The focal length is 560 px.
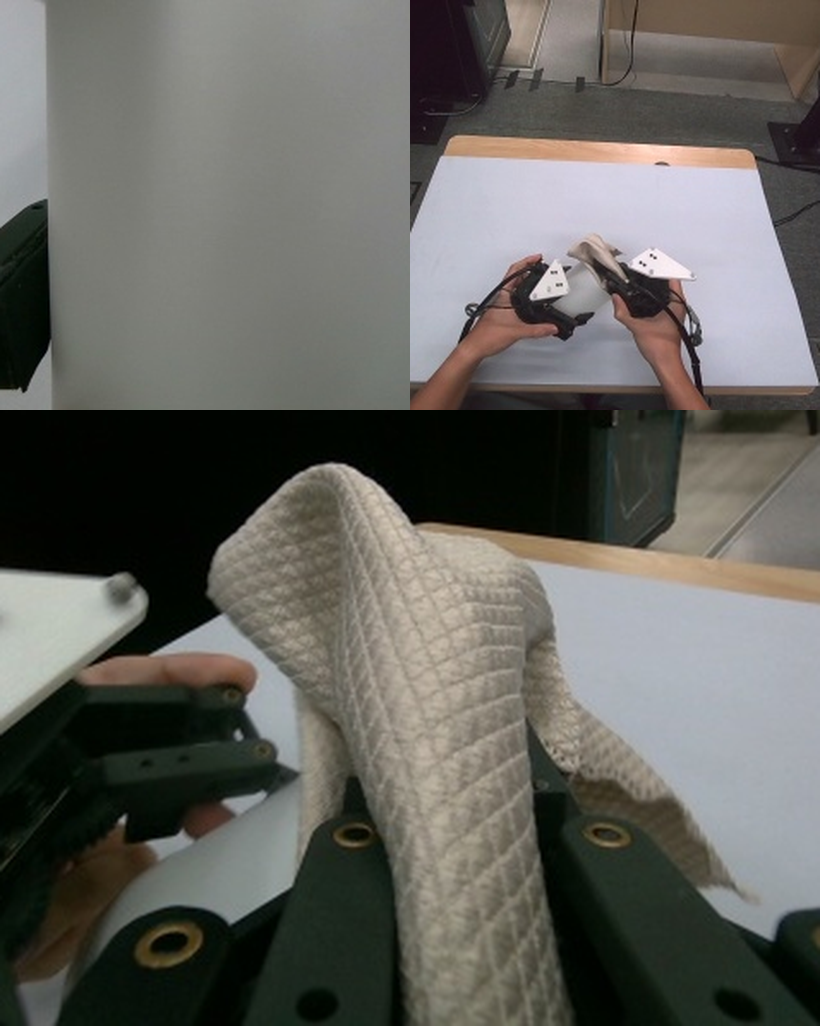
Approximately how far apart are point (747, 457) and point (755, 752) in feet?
9.294

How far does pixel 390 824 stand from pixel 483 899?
0.57 inches

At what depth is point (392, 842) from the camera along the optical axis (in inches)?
2.70

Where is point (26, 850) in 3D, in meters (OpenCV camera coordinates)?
(-0.086, 0.030, 0.123)

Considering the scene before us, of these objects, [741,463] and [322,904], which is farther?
[741,463]

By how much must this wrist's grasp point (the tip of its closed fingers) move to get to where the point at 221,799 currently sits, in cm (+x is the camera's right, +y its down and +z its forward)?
(-6.5, 1.6, 5.6)

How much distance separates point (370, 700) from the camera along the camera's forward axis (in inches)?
3.02

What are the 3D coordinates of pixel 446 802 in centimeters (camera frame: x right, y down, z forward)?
(0.4, 1.0, 6.7)

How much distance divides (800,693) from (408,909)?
0.307 meters

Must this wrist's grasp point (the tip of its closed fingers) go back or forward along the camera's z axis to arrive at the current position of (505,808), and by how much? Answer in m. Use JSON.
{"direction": "back", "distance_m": 0.043}

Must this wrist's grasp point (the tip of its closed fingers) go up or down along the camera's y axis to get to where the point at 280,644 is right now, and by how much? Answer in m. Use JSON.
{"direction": "up", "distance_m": 0.022}

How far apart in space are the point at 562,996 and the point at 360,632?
5.5 cm

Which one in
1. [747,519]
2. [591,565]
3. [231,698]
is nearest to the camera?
[231,698]

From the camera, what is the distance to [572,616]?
0.389 meters

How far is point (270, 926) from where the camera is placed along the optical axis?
69mm

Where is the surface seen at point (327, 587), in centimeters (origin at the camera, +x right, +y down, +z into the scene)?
(-1.5, -2.3, 9.9)

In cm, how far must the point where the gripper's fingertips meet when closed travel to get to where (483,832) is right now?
4.6

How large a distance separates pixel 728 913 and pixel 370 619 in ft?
0.645

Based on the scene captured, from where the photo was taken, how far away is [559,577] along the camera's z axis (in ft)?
1.438

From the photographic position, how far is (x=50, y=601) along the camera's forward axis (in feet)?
0.339

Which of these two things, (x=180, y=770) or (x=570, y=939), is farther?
(x=180, y=770)

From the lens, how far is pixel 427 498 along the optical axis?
1404mm

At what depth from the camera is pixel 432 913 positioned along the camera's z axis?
61 millimetres

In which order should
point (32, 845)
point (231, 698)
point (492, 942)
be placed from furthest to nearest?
point (231, 698), point (32, 845), point (492, 942)

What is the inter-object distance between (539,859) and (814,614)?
0.363 metres

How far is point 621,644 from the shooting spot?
353 mm

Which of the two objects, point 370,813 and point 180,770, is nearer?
point 370,813
